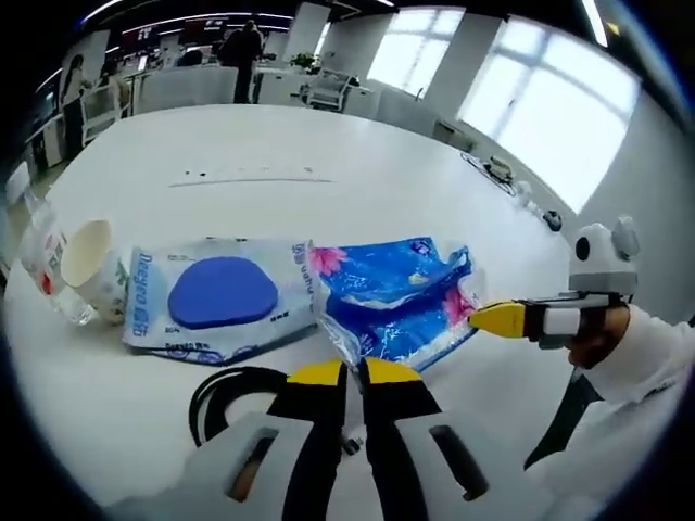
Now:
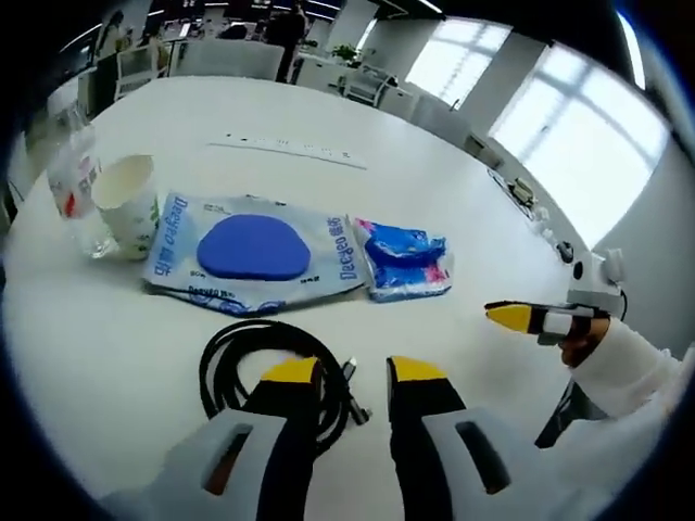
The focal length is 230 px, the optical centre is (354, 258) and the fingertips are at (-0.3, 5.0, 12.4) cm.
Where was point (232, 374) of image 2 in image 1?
[221, 421]
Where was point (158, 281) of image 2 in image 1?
[137, 343]
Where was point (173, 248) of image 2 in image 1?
[145, 306]
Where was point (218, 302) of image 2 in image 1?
[195, 354]
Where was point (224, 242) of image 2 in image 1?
[192, 292]
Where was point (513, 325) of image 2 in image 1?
[503, 331]
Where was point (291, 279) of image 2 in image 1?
[261, 319]
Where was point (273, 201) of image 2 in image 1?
[233, 238]
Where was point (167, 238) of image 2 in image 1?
[139, 297]
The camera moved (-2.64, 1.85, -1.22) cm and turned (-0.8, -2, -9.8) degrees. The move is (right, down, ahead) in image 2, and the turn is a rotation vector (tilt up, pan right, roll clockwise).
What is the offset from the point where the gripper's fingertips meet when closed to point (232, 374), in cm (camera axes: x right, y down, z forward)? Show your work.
In image 1: (221, 421)
Lens distortion: too large to triangulate
Depth: about 13.6 cm
Right of the camera: about -8.9 cm
Down from the camera: about 8.5 cm
Offset = (right, down, depth) - fingertips = (-8.9, 8.5, 13.6) - (-0.3, 5.0, 12.4) = (-8.6, 3.5, 1.2) cm
If I closed now, would that point be between the fingertips? no
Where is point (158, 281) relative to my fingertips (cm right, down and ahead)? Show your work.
In image 1: (137, 343)
Lens distortion: too large to triangulate
Depth: about 13.8 cm
Right of the camera: about -16.3 cm
Down from the camera: about 1.9 cm
Offset = (right, down, depth) - fingertips = (-16.3, 1.9, 13.8) - (-0.3, 5.0, 12.4) = (-16.0, -3.1, 1.4) cm
If I closed now, would that point be between the fingertips? no
